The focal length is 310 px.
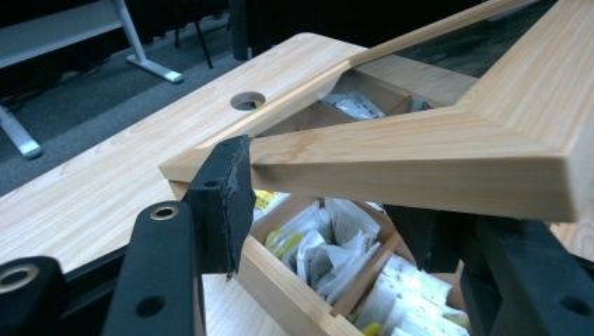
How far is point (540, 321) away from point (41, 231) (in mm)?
366

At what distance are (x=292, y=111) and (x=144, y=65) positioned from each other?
6.123 ft

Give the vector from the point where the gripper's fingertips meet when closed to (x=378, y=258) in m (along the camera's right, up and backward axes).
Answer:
(0.044, -0.058, -0.072)

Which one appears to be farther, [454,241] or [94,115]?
[94,115]

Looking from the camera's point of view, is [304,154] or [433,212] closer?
[433,212]

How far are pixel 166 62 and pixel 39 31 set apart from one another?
62.0cm

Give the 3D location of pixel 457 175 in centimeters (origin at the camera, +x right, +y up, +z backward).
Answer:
(3.4, -0.2, -6.4)

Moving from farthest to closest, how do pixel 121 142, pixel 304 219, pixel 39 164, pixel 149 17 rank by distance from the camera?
pixel 149 17, pixel 39 164, pixel 121 142, pixel 304 219

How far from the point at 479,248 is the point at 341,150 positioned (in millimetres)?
44

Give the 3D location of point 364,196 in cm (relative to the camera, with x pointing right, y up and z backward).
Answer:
(1.9, -0.8, -8.7)

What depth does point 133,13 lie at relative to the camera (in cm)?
193.9

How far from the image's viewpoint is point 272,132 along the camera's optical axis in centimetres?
27.2

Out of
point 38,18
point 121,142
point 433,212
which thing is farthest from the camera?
point 38,18

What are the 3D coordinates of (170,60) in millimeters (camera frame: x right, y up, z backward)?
(-812, 688, -1938)

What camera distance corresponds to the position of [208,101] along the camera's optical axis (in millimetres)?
434

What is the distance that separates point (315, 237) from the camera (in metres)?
0.197

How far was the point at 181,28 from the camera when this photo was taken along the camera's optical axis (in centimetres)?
227.9

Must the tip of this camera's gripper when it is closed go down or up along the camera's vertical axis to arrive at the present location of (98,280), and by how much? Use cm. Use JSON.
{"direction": "down", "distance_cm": 2.9}

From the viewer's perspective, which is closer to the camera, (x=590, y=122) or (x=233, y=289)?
(x=590, y=122)

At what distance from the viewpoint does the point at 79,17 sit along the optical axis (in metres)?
1.580

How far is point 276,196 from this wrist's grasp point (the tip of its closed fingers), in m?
0.142

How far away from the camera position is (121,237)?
278mm

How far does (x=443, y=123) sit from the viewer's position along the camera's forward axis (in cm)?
7.8

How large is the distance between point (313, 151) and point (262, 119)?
0.176m

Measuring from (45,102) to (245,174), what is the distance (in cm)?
206.4

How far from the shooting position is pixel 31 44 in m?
1.446

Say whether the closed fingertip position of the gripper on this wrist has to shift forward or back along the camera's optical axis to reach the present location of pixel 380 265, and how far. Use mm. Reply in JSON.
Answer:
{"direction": "forward", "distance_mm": 78}
